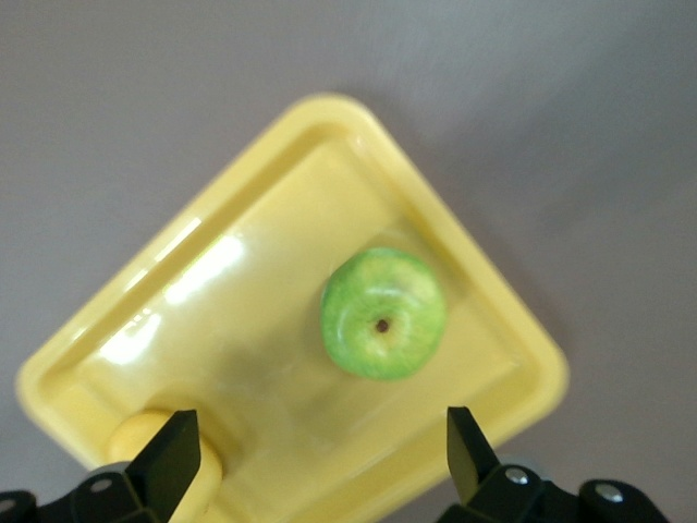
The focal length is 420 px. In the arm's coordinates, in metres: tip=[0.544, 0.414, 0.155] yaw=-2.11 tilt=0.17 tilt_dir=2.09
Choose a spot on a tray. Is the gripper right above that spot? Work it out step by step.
Tray: pixel (204, 326)
Spot straight below the gripper: (343, 327)
Gap right in the picture ≈ -0.113 m
Gap up in the picture ≈ -0.030 m
Picture right, in the arm's axes = (cos(yaw), sin(yaw)) = (cos(-2.11), sin(-2.11)) = (-0.513, -0.858)
Picture up, in the arm's axes = (-sin(yaw), cos(yaw)) = (0.858, -0.513)
Move = gap right × picture right + gap up × picture up = -0.113 × (-0.513, -0.858) + (-0.030) × (0.858, -0.513) = (0.032, 0.112) m
New position = tip + move = (0.544, 0.414) + (0.032, 0.112) = (0.576, 0.526) m
Length of the move = √(0.032² + 0.112²) = 0.116 m
Lined up (within 0.02 m)? 0.116 ≥ 0.02, so no
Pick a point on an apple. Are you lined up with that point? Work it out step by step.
Apple: pixel (383, 309)
Spot straight below the gripper: (343, 327)
Gap right in the picture ≈ 0.024 m
Gap up in the picture ≈ 0.011 m
Picture right, in the arm's axes = (cos(yaw), sin(yaw)) = (cos(-2.11), sin(-2.11)) = (-0.513, -0.858)
Picture up, in the arm's axes = (-sin(yaw), cos(yaw)) = (0.858, -0.513)
Move = gap right × picture right + gap up × picture up = 0.024 × (-0.513, -0.858) + 0.011 × (0.858, -0.513) = (-0.003, -0.026) m
New position = tip + move = (0.544, 0.414) + (-0.003, -0.026) = (0.541, 0.388) m
Length of the move = √((-0.003)² + (-0.026)²) = 0.026 m
Lined up (within 0.02 m)? 0.026 ≥ 0.02, so no
